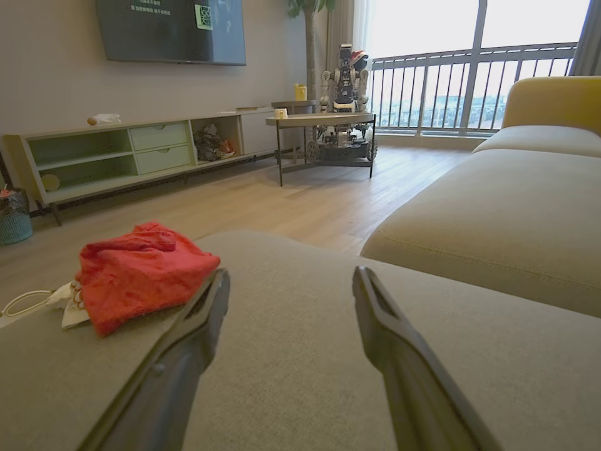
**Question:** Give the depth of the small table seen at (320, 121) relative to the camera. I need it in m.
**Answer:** approximately 2.11 meters

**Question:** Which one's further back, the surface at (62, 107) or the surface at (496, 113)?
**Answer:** the surface at (496, 113)

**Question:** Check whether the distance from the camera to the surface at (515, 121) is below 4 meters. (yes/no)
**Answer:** yes

